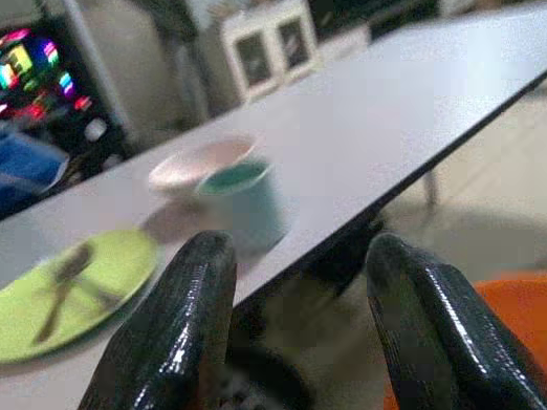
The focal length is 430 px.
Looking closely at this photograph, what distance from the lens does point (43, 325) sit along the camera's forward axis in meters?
0.442

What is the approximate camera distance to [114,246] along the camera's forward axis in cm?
54.6

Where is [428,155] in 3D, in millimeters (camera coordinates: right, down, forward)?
(191, -61, 530)

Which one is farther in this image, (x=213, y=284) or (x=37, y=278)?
(x=37, y=278)

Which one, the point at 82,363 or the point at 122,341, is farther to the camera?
the point at 82,363

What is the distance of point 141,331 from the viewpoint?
0.063 meters

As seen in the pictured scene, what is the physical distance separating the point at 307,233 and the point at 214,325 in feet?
1.282

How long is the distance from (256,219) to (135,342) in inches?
14.83

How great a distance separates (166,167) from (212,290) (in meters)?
0.586

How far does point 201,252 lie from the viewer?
8.3 cm

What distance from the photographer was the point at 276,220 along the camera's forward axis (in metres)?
0.460

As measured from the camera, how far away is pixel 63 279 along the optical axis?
1.671ft

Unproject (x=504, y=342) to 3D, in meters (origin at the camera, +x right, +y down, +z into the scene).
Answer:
(0.034, 0.020, 0.062)

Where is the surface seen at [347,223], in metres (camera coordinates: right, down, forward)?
(0.078, 0.020, 0.453)

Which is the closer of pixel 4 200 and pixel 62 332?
pixel 62 332

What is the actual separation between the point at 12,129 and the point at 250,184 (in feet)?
2.876

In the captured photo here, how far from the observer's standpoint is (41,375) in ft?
1.234

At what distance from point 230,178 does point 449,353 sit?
1.417ft

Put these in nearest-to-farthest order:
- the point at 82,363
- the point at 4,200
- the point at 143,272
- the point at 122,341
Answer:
1. the point at 122,341
2. the point at 82,363
3. the point at 143,272
4. the point at 4,200

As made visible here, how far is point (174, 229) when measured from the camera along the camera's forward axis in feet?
1.859

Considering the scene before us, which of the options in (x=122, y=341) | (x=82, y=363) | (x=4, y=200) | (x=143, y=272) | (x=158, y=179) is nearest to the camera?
(x=122, y=341)

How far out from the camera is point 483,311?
0.219 ft

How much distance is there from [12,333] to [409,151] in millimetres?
512
